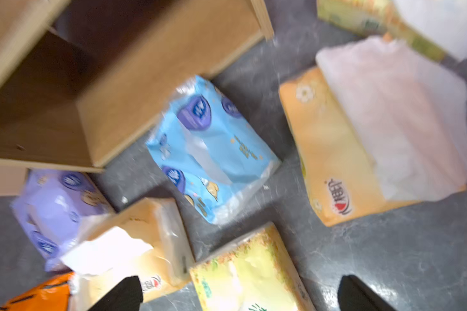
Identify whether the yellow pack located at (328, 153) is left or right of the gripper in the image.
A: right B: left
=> A
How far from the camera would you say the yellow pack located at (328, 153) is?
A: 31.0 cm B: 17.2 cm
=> B
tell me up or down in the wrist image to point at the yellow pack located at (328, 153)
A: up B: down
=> A
